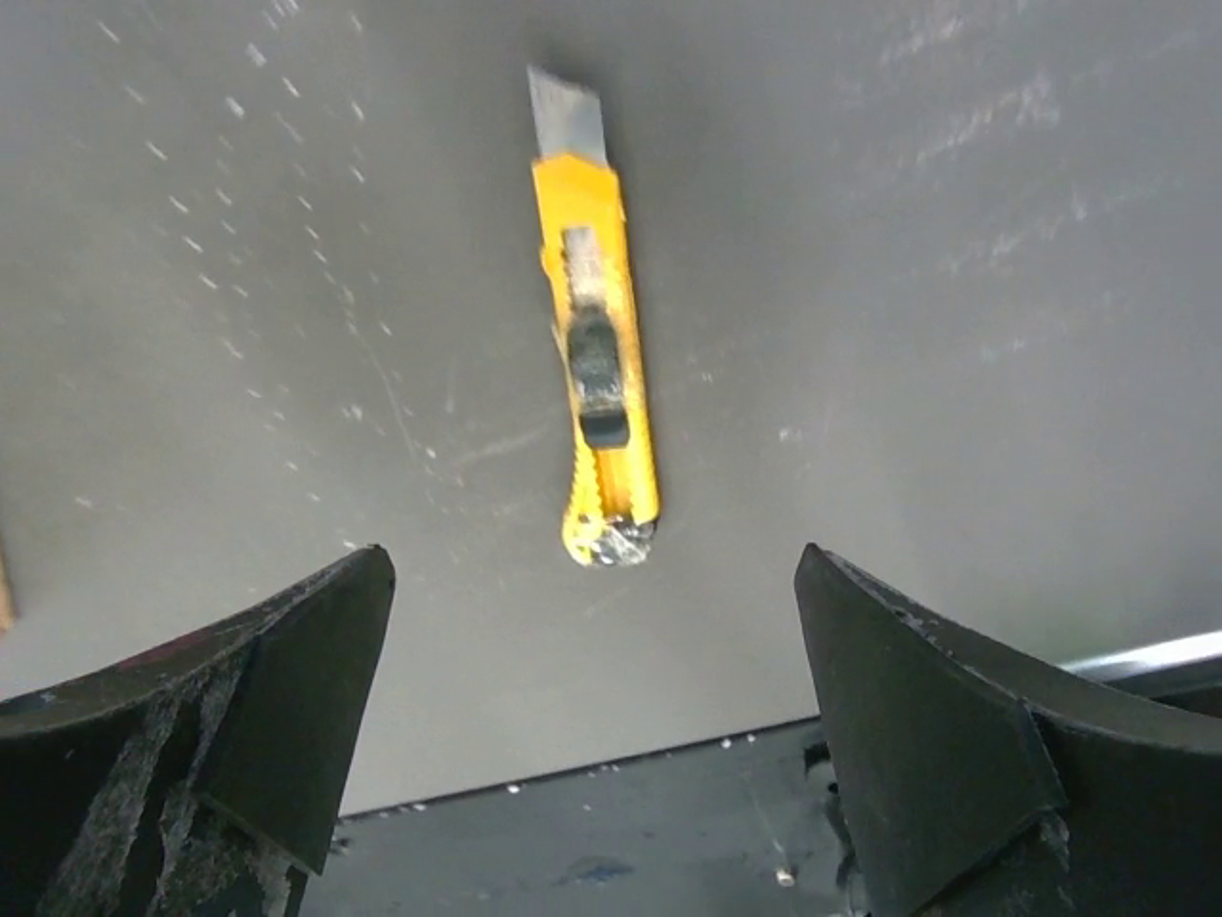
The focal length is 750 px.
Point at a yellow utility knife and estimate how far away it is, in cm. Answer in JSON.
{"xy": [613, 511], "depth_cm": 24.3}
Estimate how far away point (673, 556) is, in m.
0.258
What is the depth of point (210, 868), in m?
0.080
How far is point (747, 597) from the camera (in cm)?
26.1
